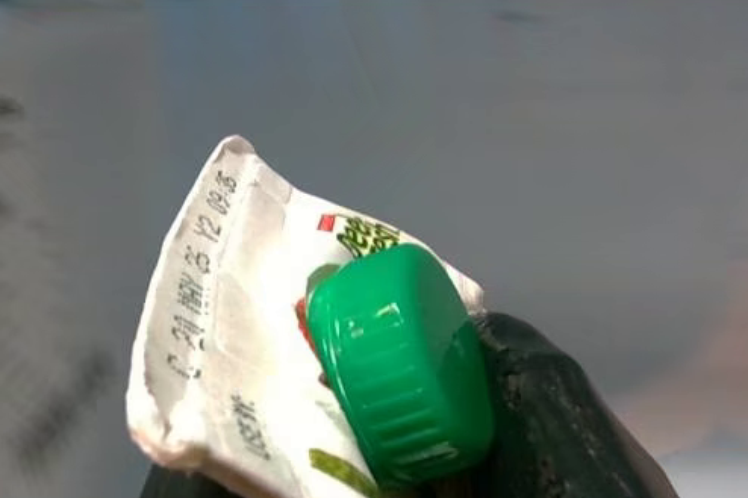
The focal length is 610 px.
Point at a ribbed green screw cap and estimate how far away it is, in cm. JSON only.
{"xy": [398, 361], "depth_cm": 6.7}
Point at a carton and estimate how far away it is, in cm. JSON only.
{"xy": [264, 371], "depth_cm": 6.6}
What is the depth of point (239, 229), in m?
0.083
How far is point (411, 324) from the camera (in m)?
0.068
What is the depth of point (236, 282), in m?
0.075
